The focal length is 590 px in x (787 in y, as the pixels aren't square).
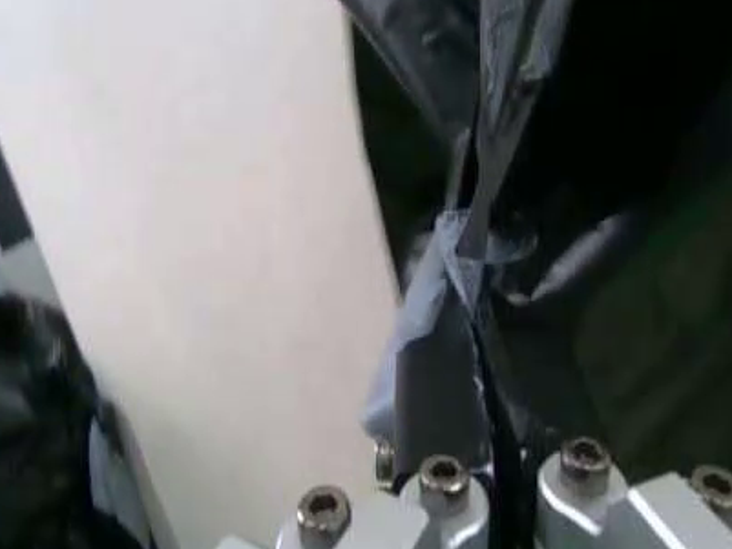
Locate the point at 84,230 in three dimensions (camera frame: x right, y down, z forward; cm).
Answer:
(-28.9, -3.3, 63.2)

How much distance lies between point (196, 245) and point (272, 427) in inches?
5.94

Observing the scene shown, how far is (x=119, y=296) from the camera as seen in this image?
63.5 cm

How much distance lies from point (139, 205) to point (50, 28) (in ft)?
0.471

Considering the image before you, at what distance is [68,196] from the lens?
62.9 centimetres

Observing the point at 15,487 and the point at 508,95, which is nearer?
the point at 508,95

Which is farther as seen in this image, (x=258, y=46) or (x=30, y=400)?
(x=30, y=400)

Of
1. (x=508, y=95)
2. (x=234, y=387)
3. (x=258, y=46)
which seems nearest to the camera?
(x=508, y=95)

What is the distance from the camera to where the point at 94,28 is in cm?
55.3

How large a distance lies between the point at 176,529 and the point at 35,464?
0.161 m

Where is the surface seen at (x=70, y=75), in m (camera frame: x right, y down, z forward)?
(-0.277, -0.140, 0.581)

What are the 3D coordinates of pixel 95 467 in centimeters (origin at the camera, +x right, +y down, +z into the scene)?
(-29.3, 15.9, 65.7)

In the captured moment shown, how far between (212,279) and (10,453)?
262 mm

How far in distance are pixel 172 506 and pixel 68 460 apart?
11.7 cm

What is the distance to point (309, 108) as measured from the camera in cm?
47.5

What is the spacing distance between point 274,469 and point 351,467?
0.094 meters

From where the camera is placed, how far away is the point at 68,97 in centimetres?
59.1

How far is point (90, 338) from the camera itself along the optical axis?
676 mm

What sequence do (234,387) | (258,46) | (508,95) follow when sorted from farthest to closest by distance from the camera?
(234,387)
(258,46)
(508,95)

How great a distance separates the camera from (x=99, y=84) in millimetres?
568

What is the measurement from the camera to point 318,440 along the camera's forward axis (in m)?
0.564

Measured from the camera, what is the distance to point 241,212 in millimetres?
533
